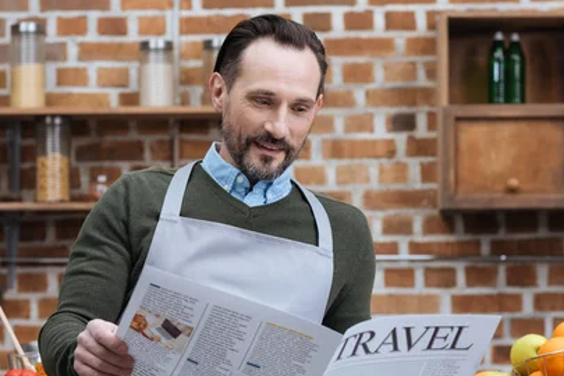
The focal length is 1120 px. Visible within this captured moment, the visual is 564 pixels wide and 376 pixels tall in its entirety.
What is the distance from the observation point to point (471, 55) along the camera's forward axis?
380 cm

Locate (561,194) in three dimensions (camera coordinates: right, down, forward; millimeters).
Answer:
(887, 20, 3579)

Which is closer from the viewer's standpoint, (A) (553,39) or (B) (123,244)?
(B) (123,244)

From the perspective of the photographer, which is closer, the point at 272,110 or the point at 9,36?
the point at 272,110

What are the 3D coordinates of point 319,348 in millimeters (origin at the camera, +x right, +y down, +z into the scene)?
(49, 210, 1454)

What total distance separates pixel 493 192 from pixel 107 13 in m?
1.43

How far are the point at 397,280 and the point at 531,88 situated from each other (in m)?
0.79

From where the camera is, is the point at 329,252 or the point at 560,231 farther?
the point at 560,231

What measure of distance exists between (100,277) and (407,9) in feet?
7.59

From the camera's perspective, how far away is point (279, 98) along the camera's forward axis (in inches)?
72.5

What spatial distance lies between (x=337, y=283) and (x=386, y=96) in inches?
76.9

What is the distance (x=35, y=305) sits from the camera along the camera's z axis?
3773 millimetres

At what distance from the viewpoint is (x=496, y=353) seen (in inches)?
149

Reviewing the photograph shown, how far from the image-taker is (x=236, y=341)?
144cm

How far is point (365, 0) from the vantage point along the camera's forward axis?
12.6 feet

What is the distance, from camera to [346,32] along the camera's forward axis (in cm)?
383

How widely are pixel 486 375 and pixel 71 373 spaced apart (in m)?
0.92

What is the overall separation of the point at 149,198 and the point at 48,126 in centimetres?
180

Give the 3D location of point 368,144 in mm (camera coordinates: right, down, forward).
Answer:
(293, -149, 3814)

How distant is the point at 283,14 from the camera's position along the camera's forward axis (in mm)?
3820

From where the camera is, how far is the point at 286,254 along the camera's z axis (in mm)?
1908
